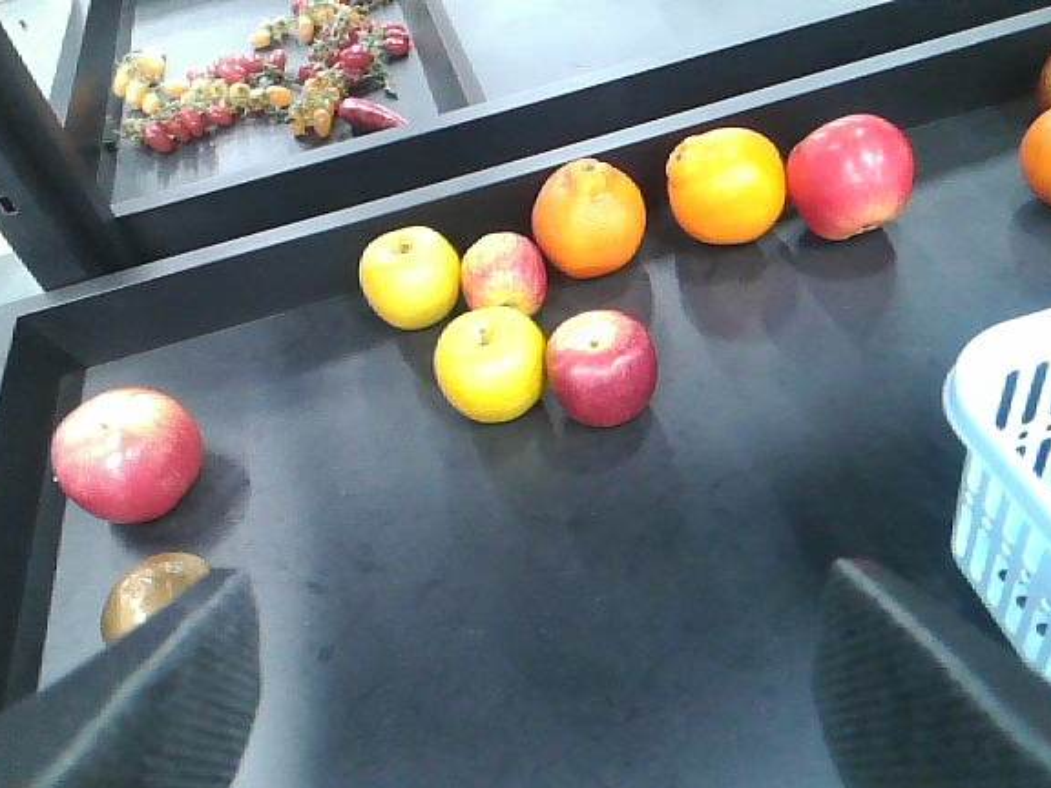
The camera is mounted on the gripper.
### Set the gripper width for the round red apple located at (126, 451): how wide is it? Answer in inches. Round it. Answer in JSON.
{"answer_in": 4}

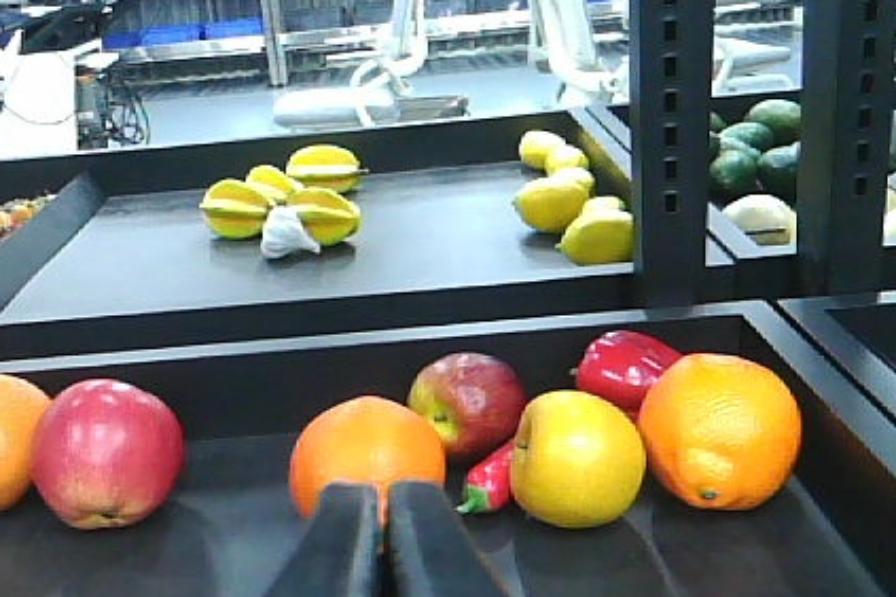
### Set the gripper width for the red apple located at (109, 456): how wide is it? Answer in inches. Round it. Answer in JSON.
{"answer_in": 4}

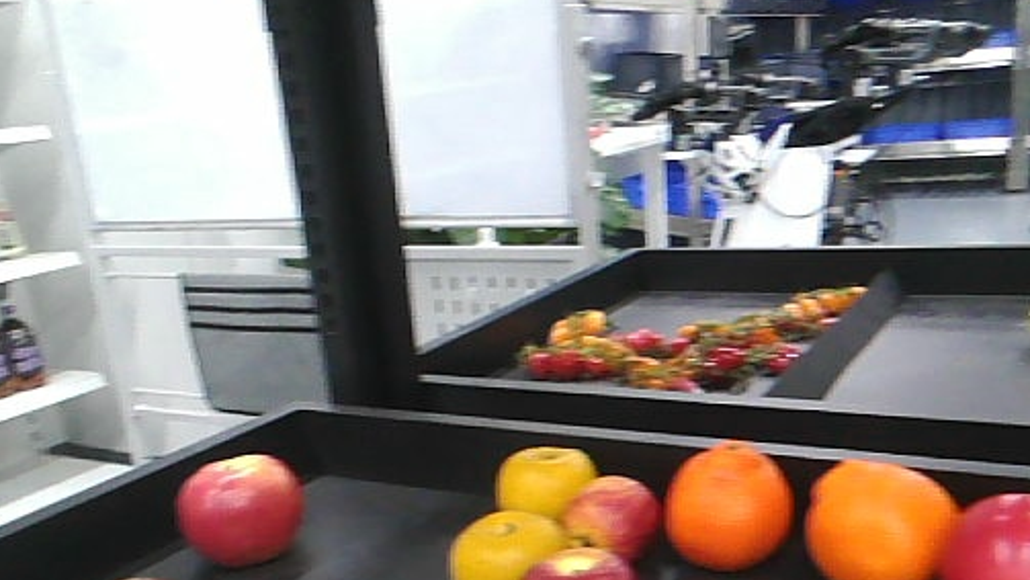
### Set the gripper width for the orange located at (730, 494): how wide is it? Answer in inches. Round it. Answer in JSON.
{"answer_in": 4}

